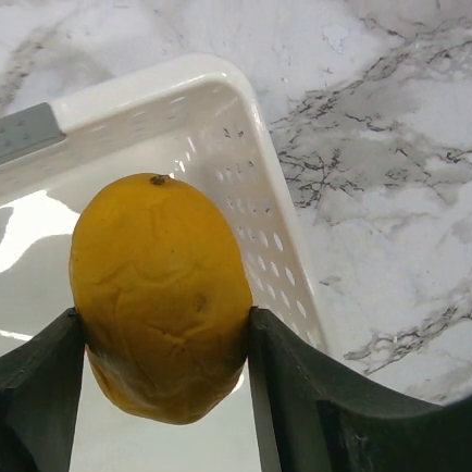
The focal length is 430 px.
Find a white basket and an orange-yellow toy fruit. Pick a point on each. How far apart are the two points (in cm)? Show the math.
White basket: pixel (166, 87), depth ≈ 13.8 cm
Orange-yellow toy fruit: pixel (162, 294), depth ≈ 12.0 cm
Offset in the image plane ≈ 6.6 cm
Depth offset = 13.8 - 12.0 = 1.8 cm
Distance = √(offset in the image plane² + depth offset²) = √(6.6² + 1.8²) = 6.8 cm
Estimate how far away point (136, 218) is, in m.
0.124
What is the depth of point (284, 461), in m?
0.092
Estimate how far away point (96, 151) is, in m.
0.197
